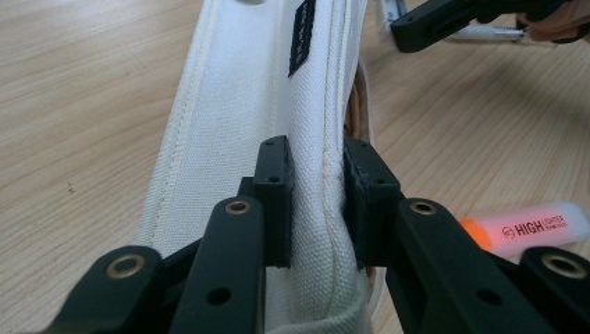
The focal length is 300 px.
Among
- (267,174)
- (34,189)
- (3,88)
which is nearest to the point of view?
(267,174)

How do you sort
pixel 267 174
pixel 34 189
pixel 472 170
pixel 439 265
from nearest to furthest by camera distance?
pixel 439 265
pixel 267 174
pixel 34 189
pixel 472 170

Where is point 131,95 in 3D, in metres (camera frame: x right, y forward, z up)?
(-0.099, 0.181, 0.043)

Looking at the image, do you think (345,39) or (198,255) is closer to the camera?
(198,255)

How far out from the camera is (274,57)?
0.642ft

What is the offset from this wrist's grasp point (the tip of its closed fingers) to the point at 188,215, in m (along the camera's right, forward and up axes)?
(-0.063, 0.038, -0.022)

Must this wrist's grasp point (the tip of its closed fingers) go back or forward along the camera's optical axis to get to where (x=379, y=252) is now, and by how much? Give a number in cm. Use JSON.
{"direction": "back", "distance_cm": 2.5}

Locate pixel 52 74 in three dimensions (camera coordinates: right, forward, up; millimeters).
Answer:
(-144, 177, 55)

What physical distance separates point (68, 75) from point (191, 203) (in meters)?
0.113

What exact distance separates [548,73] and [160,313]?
1.162ft

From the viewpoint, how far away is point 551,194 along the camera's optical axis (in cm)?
20.9

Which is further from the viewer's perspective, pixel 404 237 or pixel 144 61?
pixel 144 61

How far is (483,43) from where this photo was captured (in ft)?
0.900

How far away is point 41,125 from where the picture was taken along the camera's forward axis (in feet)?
0.532

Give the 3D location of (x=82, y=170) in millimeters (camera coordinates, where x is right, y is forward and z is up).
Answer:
(-110, 156, -2)

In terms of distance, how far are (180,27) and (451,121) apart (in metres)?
0.208

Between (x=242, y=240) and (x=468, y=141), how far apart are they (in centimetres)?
20.7

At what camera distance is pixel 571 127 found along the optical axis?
0.804 ft

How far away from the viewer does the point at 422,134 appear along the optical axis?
0.693ft

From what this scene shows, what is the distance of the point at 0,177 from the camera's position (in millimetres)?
147

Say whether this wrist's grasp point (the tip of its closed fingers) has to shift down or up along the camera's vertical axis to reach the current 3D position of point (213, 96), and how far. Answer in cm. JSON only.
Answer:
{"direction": "up", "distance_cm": 4.5}

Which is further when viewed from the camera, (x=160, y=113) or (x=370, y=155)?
(x=160, y=113)

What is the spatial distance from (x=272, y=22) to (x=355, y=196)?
167 mm

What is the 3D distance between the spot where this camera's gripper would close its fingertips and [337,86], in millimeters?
33

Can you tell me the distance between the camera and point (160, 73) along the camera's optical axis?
0.631 ft

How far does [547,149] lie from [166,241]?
271mm

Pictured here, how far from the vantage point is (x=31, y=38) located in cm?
18.6
